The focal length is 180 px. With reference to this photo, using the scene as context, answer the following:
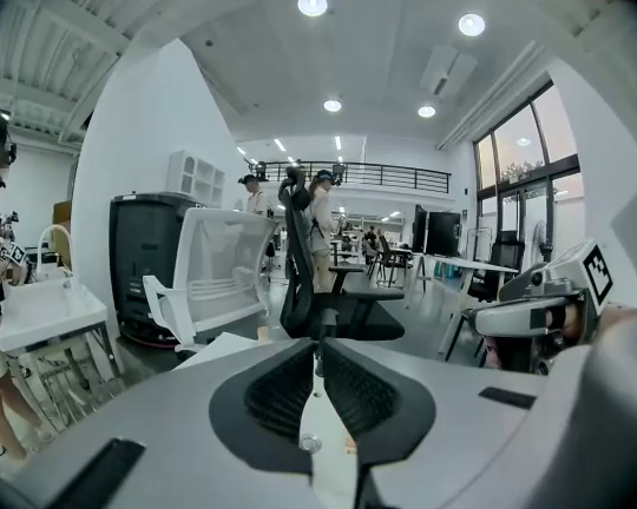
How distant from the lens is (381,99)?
153.95 inches

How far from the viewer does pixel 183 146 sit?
6.544ft

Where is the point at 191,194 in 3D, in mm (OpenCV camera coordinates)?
(-1841, -862, 2193)

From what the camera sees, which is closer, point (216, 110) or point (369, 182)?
point (216, 110)

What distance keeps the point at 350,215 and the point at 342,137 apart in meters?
2.77

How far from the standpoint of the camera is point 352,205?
5824 millimetres

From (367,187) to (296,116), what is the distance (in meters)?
3.27

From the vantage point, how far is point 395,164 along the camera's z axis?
544.1cm

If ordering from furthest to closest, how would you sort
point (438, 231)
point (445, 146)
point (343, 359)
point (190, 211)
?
point (445, 146)
point (438, 231)
point (190, 211)
point (343, 359)

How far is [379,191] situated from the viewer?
557.8 cm

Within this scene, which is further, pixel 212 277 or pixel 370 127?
pixel 370 127

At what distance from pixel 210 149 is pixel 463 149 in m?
7.01

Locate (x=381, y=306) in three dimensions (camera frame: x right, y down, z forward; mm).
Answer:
(366, 306, 986)

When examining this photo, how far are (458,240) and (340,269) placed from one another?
142.5 cm

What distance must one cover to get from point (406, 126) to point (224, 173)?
5558 millimetres

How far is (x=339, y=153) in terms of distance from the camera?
18.728 ft

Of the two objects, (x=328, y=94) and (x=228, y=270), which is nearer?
(x=228, y=270)

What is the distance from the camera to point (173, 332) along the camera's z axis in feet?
2.03

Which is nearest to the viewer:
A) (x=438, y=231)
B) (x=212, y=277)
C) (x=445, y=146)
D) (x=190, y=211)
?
(x=190, y=211)

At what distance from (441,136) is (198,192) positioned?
7118mm

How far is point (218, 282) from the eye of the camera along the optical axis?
0.72 m

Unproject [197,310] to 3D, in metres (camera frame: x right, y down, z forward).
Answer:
(-0.492, 0.231, 0.630)

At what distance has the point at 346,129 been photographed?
514.3 centimetres
